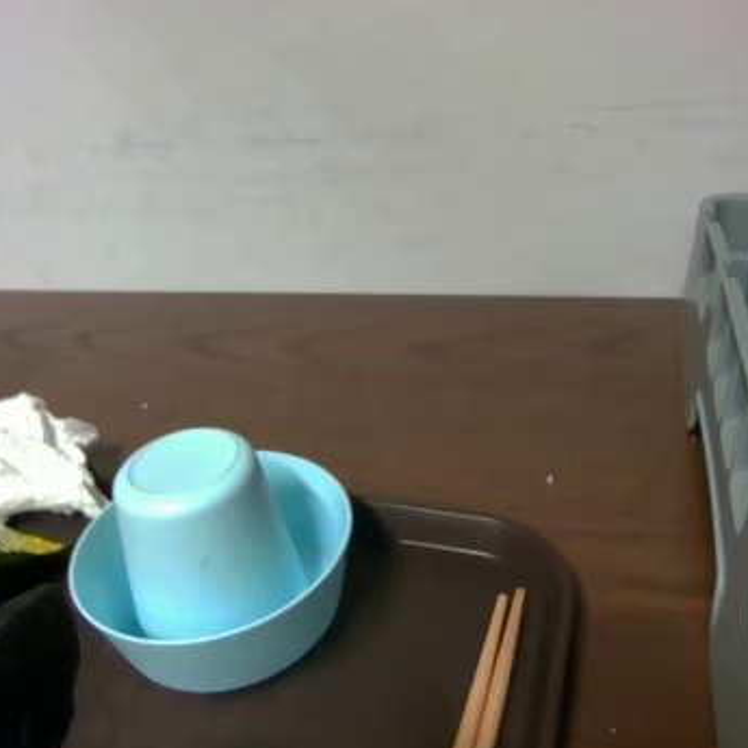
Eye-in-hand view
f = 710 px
The pale blue-white cup is roughly 6.0cm across.
A string stretched from the pale blue-white cup at (213,560) to the black tray at (352,716) would measure 8.2cm.
From the lens, the pale blue-white cup is about 26.7cm away.
